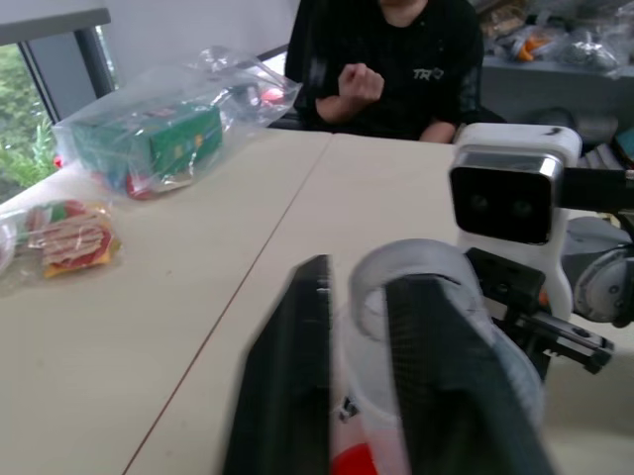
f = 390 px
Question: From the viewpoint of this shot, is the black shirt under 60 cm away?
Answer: No.

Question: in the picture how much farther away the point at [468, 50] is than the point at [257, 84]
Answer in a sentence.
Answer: The extra depth of the point at [468, 50] over the point at [257, 84] is 25.7 cm.

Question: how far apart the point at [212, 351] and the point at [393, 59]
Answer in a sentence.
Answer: From the point at [212, 351] to the point at [393, 59] it is 81.7 cm.

